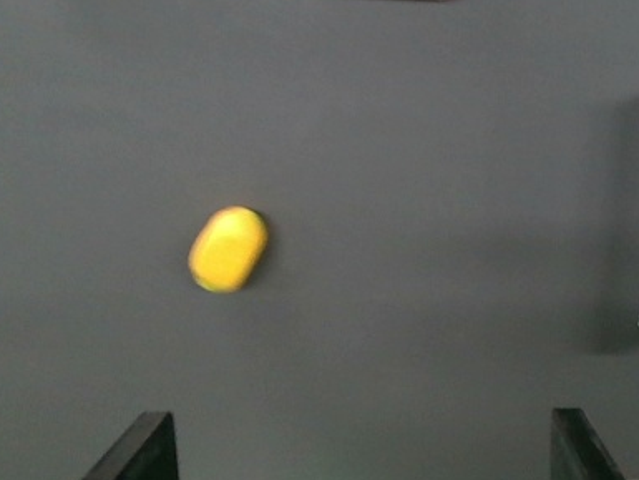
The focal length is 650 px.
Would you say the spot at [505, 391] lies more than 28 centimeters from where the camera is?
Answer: yes
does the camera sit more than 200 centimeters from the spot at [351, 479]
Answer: no
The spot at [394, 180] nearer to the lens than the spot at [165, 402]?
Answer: yes
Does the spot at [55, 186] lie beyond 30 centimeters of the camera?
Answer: yes
